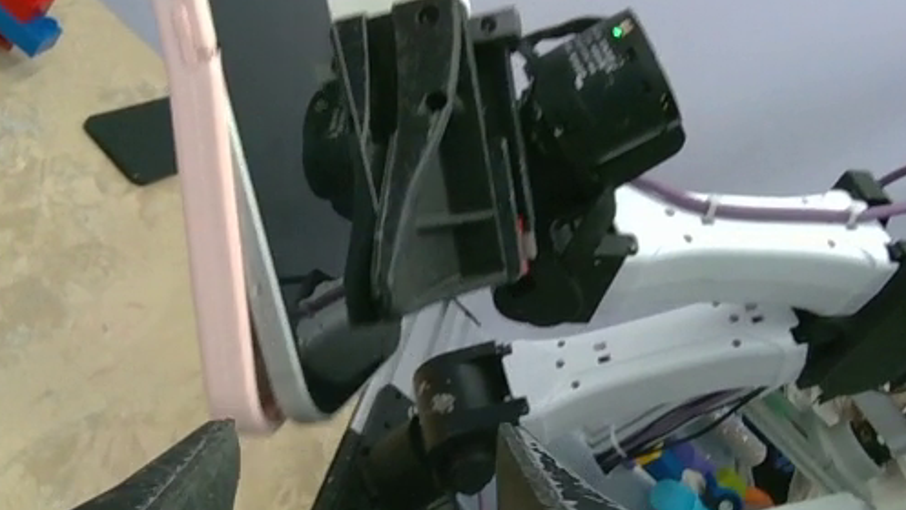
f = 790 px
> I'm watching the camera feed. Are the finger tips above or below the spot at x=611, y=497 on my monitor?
The finger tips appear above the spot at x=611, y=497 in the image.
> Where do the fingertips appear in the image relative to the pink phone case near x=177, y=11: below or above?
In the image, the fingertips are below the pink phone case near x=177, y=11.
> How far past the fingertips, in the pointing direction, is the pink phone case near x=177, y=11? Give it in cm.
6.4 centimeters.
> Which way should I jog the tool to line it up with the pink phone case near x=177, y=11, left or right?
Confirmed: left.
